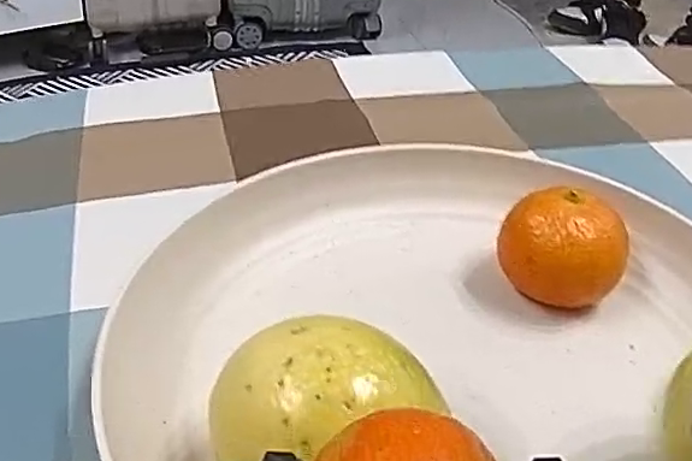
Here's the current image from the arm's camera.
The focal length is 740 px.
### Is the width of the small orange located at <562, 247> too great for fingers that open to 1.5 inches?
A: No B: Yes
B

### If you use the cream plate located at <385, 241> as a reference, is the small orange located at <562, 247> on the left or the right in the photo?
A: left B: right
B

